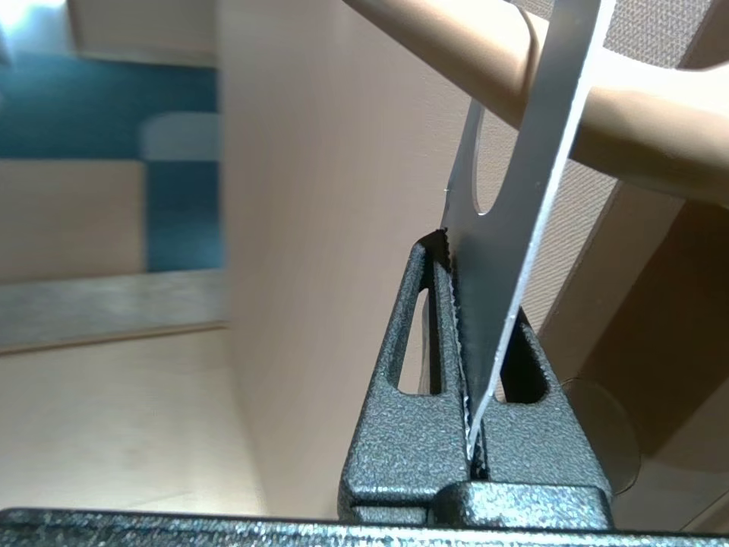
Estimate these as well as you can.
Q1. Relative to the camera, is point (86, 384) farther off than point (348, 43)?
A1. yes

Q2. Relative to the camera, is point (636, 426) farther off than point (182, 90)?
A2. no

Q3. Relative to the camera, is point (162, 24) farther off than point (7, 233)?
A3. yes

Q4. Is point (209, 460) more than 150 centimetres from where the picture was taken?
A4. no

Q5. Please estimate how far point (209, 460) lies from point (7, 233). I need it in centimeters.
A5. 95.8 centimetres

